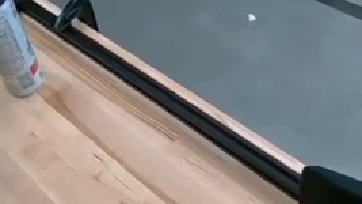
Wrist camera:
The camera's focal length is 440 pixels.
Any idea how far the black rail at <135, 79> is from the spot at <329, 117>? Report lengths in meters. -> 1.184
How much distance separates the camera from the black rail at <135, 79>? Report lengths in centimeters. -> 60.9
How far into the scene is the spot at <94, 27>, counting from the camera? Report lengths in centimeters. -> 71.3
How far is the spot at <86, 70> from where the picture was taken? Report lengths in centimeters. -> 63.5
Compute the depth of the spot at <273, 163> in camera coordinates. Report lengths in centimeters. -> 51.7
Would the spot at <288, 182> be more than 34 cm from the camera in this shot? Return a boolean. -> true
